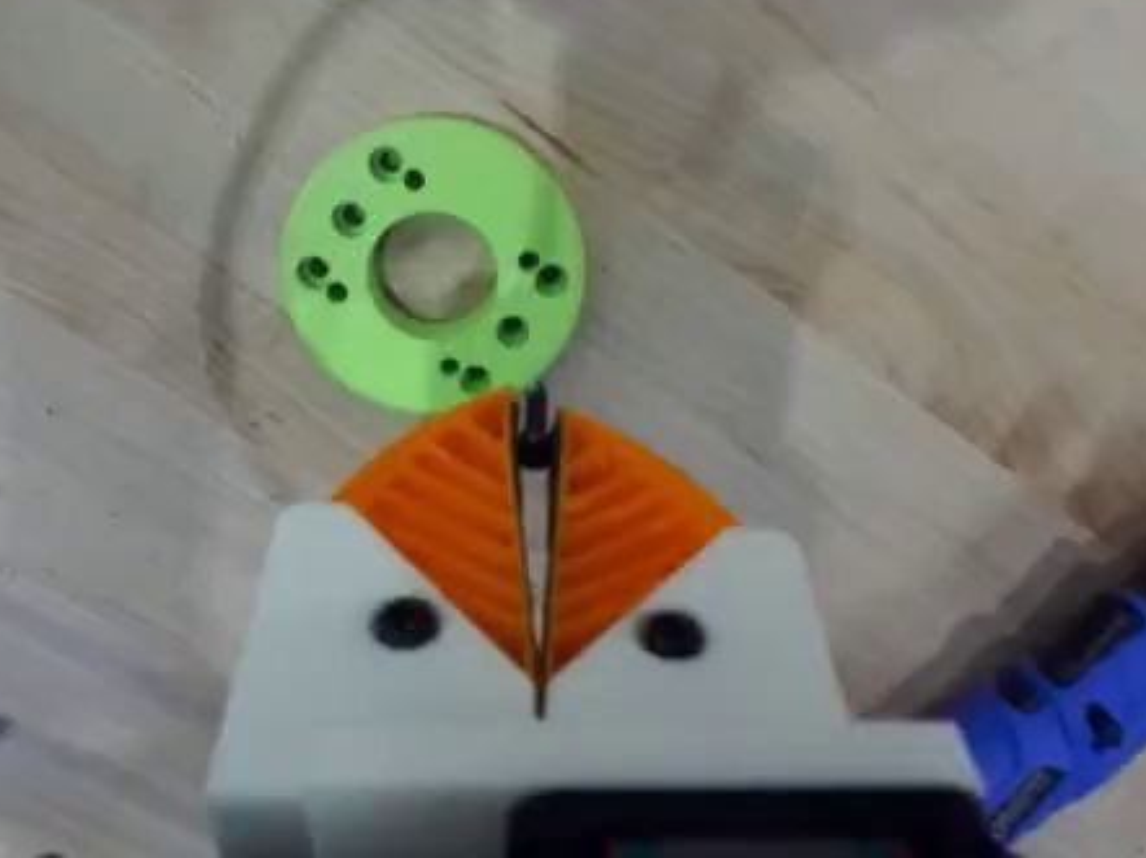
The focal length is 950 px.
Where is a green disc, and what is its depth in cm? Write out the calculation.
Pixel: (431, 167)
Edges: (287, 305), (575, 217)
Size in the image = √((575 − 287)² + (305 − 217)²) = 301 px
Actual size ≈ 8.7 cm
Distance from the camera = focal length × actual size ÷ size in the image = 950 × 8.7 ÷ 301 = 27.5 cm
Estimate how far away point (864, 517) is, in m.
0.325
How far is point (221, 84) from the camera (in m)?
0.274
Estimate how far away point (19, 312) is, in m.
0.298
